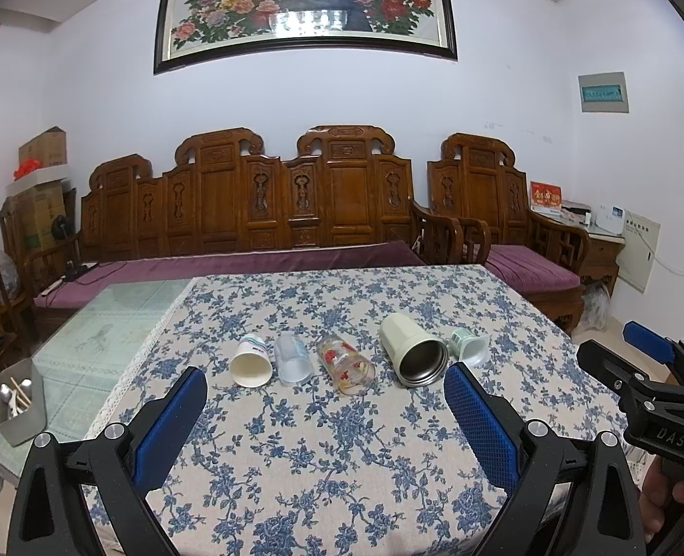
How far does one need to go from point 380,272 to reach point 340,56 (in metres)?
1.280

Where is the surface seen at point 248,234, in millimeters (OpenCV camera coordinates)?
(-501, -237, 1519)

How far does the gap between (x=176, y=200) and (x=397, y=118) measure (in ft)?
4.354

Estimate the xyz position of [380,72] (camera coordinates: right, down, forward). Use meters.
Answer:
(0.230, -1.149, 1.362)

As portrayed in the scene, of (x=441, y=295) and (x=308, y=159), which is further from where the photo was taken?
(x=308, y=159)

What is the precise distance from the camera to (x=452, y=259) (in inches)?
41.81

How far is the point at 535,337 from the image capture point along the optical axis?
567 mm

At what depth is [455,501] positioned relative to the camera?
0.262 metres

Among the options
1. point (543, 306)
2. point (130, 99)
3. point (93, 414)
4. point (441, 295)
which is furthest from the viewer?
point (130, 99)

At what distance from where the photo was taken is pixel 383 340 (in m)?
0.524

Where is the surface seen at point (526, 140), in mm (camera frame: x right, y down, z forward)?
(1214, -901, 1512)

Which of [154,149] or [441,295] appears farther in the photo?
[154,149]

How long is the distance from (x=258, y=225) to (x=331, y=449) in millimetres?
1344

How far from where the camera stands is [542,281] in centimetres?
108.1

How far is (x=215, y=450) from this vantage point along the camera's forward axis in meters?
0.330

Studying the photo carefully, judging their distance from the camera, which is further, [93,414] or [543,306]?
[543,306]

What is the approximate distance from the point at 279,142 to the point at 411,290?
114.3 cm

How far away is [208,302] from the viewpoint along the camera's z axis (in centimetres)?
73.6

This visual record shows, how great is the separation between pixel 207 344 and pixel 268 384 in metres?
0.187

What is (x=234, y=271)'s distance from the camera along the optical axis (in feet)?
4.087

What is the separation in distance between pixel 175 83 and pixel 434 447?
1983 mm

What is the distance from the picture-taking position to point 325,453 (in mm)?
343

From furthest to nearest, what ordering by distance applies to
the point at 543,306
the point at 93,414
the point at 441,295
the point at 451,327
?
the point at 543,306, the point at 441,295, the point at 451,327, the point at 93,414
